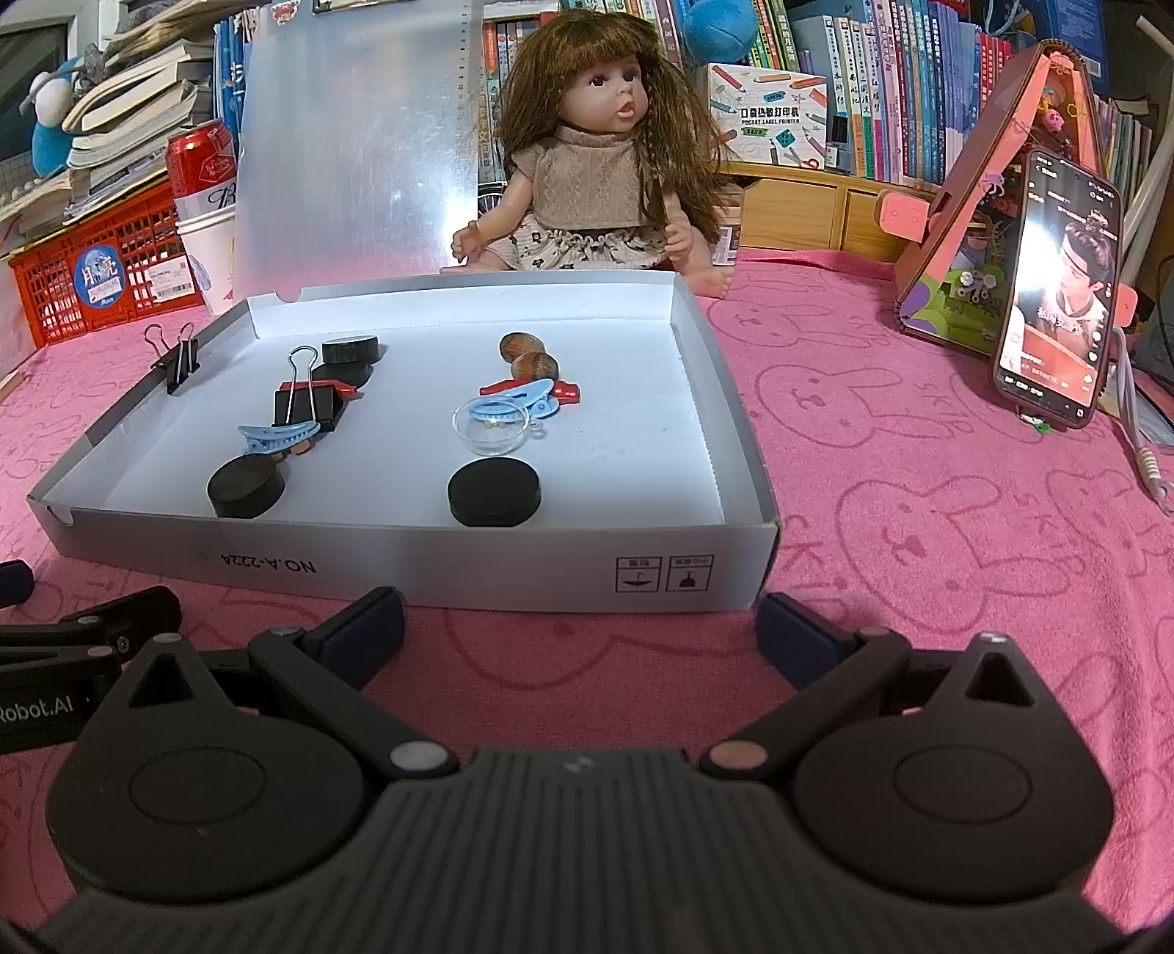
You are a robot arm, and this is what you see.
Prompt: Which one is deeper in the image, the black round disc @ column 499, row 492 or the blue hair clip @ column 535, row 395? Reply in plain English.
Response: Ranking the blue hair clip @ column 535, row 395 and the black round disc @ column 499, row 492 by depth, the farther comes out as the blue hair clip.

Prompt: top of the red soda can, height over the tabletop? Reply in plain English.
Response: Measured up from the tabletop, the highest point of the red soda can is at 6.7 in.

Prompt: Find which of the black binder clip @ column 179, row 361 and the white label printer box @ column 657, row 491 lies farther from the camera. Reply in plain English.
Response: Between the black binder clip @ column 179, row 361 and the white label printer box @ column 657, row 491, the object deeper in the scene is the black binder clip.

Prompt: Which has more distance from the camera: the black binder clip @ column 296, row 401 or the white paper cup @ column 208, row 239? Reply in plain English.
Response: Ranking the white paper cup @ column 208, row 239 and the black binder clip @ column 296, row 401 by depth, the farther comes out as the white paper cup.

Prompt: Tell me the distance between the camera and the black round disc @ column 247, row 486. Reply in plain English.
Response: The black round disc @ column 247, row 486 has a depth from the camera of 7.4 in.

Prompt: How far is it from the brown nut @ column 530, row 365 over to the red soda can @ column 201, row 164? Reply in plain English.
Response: Straight-line distance, the brown nut @ column 530, row 365 to the red soda can @ column 201, row 164: 14.6 in.

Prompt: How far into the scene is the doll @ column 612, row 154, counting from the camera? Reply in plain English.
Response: The camera sees the doll @ column 612, row 154 at a depth of 14.3 in.

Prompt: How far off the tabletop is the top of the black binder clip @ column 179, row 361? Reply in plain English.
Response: Measured up from the tabletop, the highest point of the black binder clip @ column 179, row 361 is at 1.4 in.

